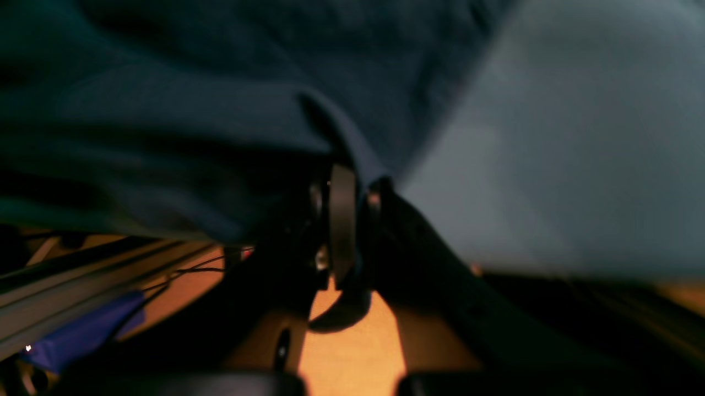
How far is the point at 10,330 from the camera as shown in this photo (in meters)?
0.261

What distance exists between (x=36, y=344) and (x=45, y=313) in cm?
3.1

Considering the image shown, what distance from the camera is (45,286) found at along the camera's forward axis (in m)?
0.297

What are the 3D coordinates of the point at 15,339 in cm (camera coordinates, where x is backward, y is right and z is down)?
(-26.4, -30.4, 12.7)

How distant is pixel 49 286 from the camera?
0.302 metres

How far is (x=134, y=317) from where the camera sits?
1.326 ft

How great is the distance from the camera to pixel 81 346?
0.326 m

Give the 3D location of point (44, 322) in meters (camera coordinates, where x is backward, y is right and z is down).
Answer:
(-0.293, -0.305, 0.122)

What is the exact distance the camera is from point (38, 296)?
28.8 centimetres

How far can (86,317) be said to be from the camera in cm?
34.1

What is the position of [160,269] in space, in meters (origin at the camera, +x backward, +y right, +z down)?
(-0.461, -0.295, 0.109)

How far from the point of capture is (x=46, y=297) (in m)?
0.295

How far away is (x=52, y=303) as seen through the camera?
30.1 centimetres
